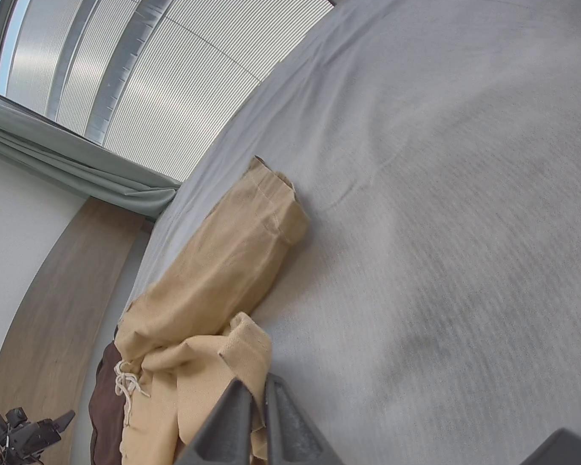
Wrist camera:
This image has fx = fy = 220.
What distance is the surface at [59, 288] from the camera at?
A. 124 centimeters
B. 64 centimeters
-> B.
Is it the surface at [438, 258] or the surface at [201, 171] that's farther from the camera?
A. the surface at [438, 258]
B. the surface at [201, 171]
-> B.
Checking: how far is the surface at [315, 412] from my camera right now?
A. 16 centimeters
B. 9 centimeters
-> B.
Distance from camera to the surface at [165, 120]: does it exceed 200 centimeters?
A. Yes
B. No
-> B.
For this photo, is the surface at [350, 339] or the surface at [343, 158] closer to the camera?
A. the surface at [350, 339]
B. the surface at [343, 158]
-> A.
